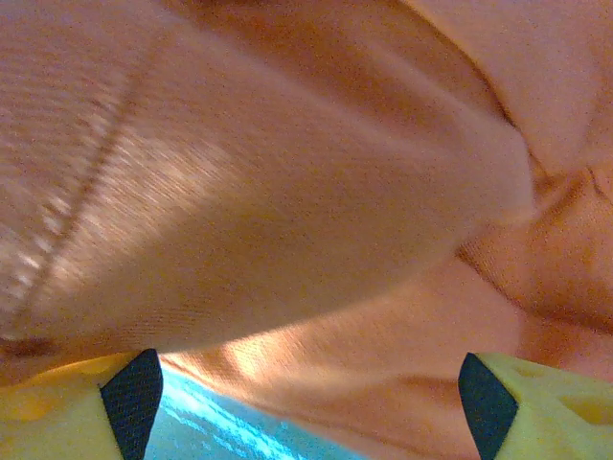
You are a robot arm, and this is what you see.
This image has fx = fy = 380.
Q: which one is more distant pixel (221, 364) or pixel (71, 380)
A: pixel (221, 364)
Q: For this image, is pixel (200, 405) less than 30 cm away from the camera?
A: yes
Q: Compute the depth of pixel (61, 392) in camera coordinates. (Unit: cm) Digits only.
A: 6.9
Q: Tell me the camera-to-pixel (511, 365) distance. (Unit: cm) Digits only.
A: 8.1
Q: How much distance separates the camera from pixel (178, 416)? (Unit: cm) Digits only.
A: 13.2
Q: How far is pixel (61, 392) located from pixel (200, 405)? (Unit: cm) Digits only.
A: 7.2
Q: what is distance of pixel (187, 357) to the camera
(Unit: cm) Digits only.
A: 12.2
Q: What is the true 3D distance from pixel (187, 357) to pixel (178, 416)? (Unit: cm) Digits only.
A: 2.7
